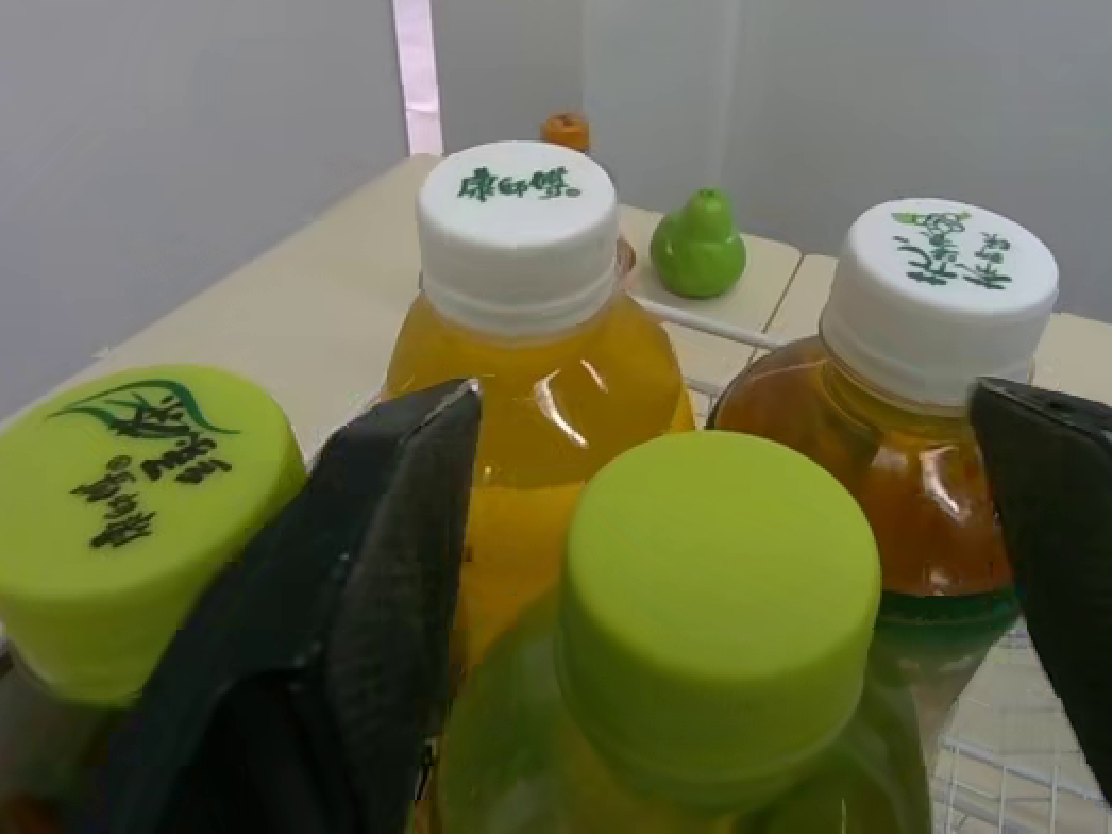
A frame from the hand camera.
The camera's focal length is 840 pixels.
If a vertical line is drawn on the image halfway between the lime-capped bottle at <692, 690> and the yellow bottle at <521, 311>, is the yellow bottle at <521, 311> to its right or left?
Answer: Left
If the lime-capped bottle at <692, 690> and the white cap at <942, 286> were accidentally swapped, on which side of the white cap at <942, 286> would the lime-capped bottle at <692, 690> then be, left or right?
Answer: Right
If a sensor reports each object's distance from the lens in meters, which reading would be lower, the yellow bottle at <521, 311> or the lime-capped bottle at <692, 690>?
Answer: The lime-capped bottle
Which wording, closer to or farther from, turns 'the yellow bottle at <521, 311> is ___ the lens than the lime-capped bottle at <692, 690>' into an incorrect statement?
Answer: Closer to
If this photo were flipped left to right, which half would the white cap at <942, 286> appear in, right or left?
Answer: Left
If the photo is rotated 90 degrees clockwise, which ends up farther right: the white cap at <942, 286> or the lime-capped bottle at <692, 690>?
Answer: The white cap
